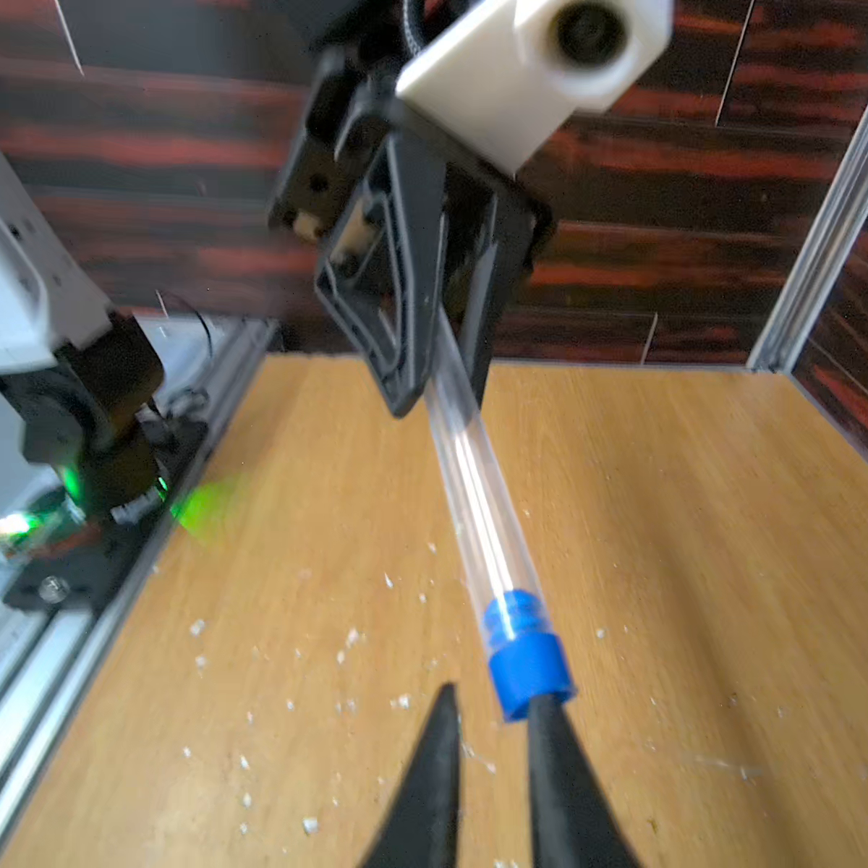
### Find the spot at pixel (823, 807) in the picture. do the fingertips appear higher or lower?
The fingertips are higher in the picture.

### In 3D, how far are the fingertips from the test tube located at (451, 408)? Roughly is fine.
The test tube located at (451, 408) is 3in away.

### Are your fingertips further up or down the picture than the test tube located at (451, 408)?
The fingertips are further down in the picture.

